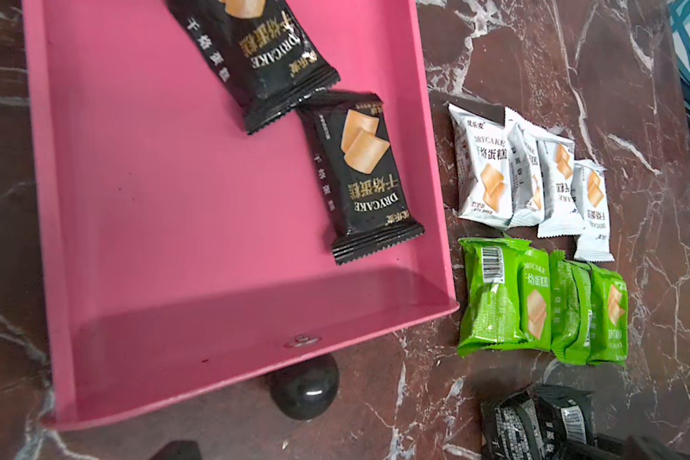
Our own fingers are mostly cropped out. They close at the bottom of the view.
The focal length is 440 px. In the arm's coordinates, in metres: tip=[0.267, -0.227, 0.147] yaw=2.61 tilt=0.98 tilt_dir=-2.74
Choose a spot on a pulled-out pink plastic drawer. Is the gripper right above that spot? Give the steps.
Pulled-out pink plastic drawer: at (198, 288)
Where the gripper would land: (206, 395)
Gap right in the image ~ -0.011 m
Gap up in the image ~ 0.042 m
Image right, in the arm's axes = (cos(yaw), sin(yaw)) = (cos(2.61), sin(2.61)) = (-0.862, 0.507)
Image up, in the arm's axes = (-sin(yaw), cos(yaw)) = (-0.507, -0.862)
Move = gap right * image right + gap up * image up = -0.011 * (-0.862, 0.507) + 0.042 * (-0.507, -0.862) = (-0.012, -0.042) m
Goal = tip + move = (0.267, -0.227) + (-0.012, -0.042) = (0.255, -0.269) m
Distance to move = sqrt((-0.012)**2 + (-0.042)**2) = 0.044 m
Lined up (within 0.02 m)? 0.044 >= 0.02, so no
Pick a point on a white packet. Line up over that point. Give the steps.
White packet: at (484, 176)
Where the gripper would land: (206, 395)
Gap right in the image ~ 0.162 m
Gap up in the image ~ 0.123 m
Image right, in the arm's axes = (cos(yaw), sin(yaw)) = (cos(2.61), sin(2.61)) = (-0.862, 0.507)
Image up, in the arm's axes = (-sin(yaw), cos(yaw)) = (-0.507, -0.862)
Move = gap right * image right + gap up * image up = 0.162 * (-0.862, 0.507) + 0.123 * (-0.507, -0.862) = (-0.202, -0.024) m
Goal = tip + move = (0.267, -0.227) + (-0.202, -0.024) = (0.065, -0.251) m
Distance to move = sqrt((-0.202)**2 + (-0.024)**2) = 0.203 m
Lined up already (within 0.02 m)? 0.203 >= 0.02, so no
